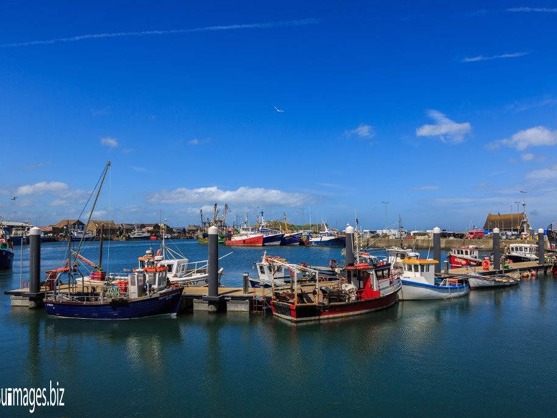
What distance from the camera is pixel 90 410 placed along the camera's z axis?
42.5 feet

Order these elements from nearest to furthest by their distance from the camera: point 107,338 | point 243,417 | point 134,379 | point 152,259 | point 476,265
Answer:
point 243,417 → point 134,379 → point 107,338 → point 152,259 → point 476,265

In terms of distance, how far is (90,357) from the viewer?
18.1 m

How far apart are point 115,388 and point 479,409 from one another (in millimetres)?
12676

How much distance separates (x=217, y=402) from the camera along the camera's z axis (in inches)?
538

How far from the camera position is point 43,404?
13604 millimetres

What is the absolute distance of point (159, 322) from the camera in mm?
23782

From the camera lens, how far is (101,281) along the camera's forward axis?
30482 mm

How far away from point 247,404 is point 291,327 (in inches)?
357

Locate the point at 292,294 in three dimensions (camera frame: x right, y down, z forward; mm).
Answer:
(865, 5257, 24393)

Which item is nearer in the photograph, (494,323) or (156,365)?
(156,365)

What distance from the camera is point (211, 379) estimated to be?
51.3 feet

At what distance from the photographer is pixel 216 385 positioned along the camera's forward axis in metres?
15.1

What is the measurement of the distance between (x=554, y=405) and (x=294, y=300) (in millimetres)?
13076

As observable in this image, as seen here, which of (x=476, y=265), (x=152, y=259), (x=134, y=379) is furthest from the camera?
(x=476, y=265)

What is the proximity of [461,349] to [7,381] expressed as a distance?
64.7ft

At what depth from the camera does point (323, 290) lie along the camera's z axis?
26.0 metres

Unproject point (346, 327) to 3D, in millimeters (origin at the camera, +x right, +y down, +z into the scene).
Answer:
(3848, 6737, 22545)

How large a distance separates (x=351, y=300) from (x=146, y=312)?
12414mm

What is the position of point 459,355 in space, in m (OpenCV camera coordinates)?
(8.40, 6.79, 18.40)

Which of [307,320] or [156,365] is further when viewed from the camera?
[307,320]

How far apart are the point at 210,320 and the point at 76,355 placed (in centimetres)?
751

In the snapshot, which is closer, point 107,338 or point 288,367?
point 288,367
